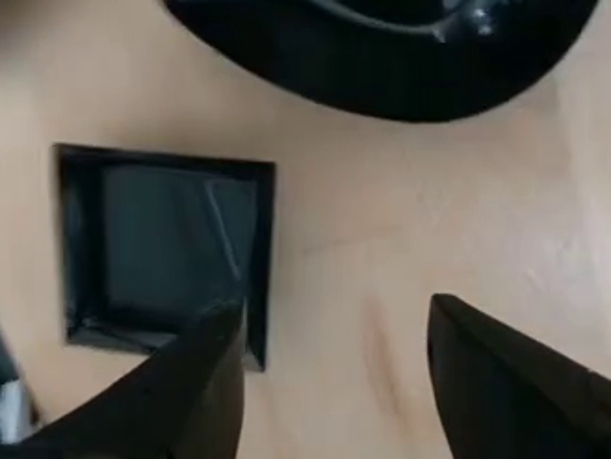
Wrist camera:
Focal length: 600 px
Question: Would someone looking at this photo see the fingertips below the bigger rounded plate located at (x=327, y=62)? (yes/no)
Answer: Yes.

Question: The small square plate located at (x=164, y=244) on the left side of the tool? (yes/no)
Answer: Yes.

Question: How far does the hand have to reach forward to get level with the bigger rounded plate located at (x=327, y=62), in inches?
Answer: 2in.

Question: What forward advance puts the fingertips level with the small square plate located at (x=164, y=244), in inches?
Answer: 3in.

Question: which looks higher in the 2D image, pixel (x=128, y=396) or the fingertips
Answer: The fingertips.

